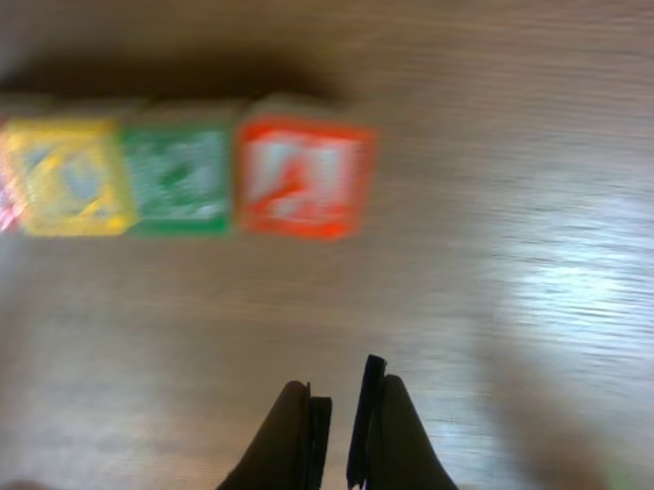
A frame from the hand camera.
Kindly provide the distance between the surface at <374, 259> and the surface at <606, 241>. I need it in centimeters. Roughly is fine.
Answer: 8 cm
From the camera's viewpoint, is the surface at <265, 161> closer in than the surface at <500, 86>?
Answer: yes
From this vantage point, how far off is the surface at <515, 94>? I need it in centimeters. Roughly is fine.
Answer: 13 cm
